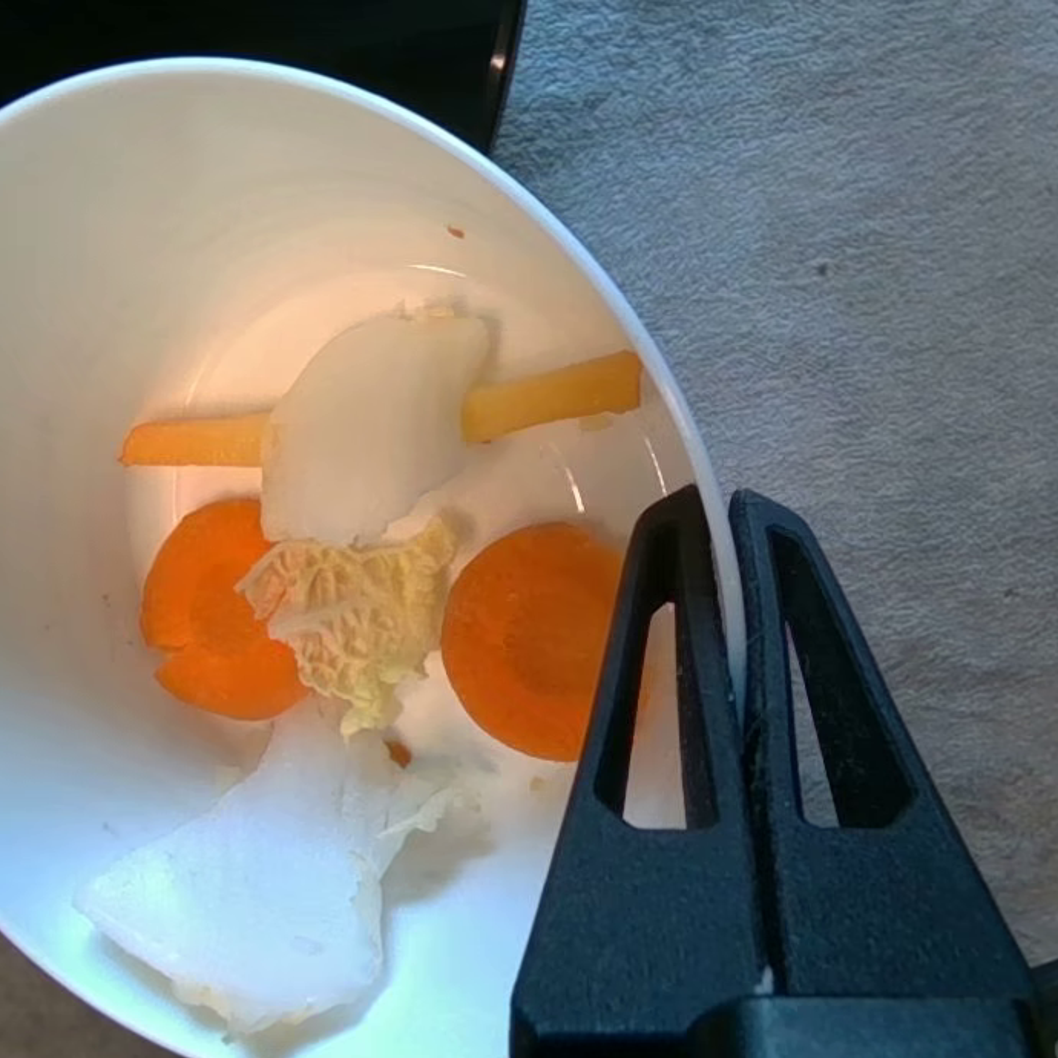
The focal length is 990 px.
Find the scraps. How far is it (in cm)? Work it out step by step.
Position in the image: (362, 583)
Endpoints: (345, 544), (378, 728)
Span in pixels = √((378 − 345)² + (728 − 544)²) = 187 px
True span ≈ 2.8 cm
Distance from the camera = focal length × true span ÷ span in pixels = 990 × 2.8 ÷ 187 = 14.8 cm
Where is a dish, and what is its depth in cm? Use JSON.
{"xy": [8, 460], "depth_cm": 14.1}
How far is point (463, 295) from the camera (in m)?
0.141
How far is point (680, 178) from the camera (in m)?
0.725
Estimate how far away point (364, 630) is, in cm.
14.6
